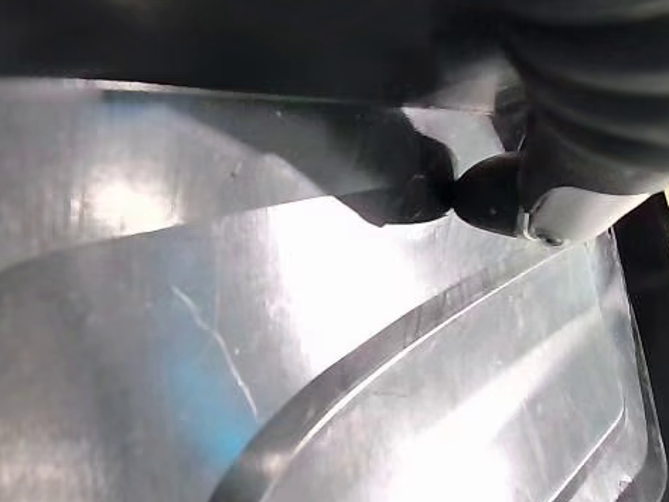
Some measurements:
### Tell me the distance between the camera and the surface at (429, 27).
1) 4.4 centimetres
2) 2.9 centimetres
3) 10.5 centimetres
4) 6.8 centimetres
4) 6.8 centimetres

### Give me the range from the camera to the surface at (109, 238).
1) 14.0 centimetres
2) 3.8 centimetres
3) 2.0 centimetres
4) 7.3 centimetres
4) 7.3 centimetres

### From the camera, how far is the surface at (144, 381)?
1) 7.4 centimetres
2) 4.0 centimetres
1) 7.4 centimetres

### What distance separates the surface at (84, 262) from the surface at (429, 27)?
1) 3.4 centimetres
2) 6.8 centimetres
2) 6.8 centimetres

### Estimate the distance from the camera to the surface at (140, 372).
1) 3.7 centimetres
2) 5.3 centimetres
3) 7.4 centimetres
3) 7.4 centimetres

